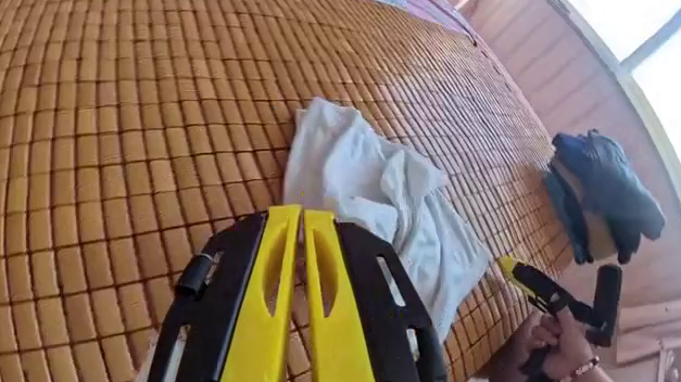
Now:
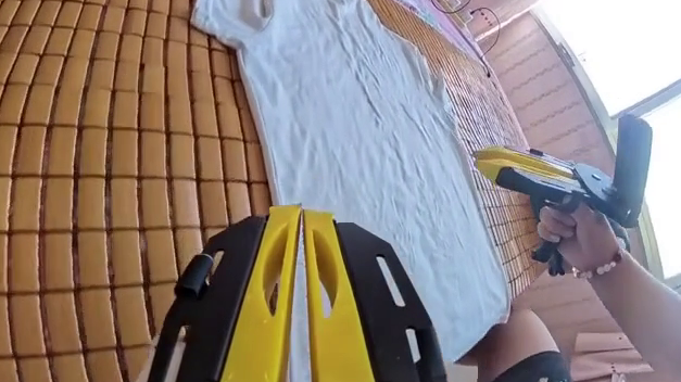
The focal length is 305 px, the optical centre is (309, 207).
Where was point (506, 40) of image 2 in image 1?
[491, 1]
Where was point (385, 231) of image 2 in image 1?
hidden
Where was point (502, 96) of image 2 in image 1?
[495, 64]
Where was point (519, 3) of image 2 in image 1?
out of view
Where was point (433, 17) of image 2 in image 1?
out of view
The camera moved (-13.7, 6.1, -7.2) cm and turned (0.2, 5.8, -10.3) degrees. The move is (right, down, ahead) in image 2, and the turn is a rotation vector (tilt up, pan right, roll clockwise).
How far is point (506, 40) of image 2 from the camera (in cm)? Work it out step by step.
Same point in image 1: (491, 1)
Lens distortion: too large to triangulate
Depth ≈ 154.6 cm
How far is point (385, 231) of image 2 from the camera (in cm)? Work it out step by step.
Same point in image 1: hidden, so can't triangulate
Depth ≈ 35.4 cm
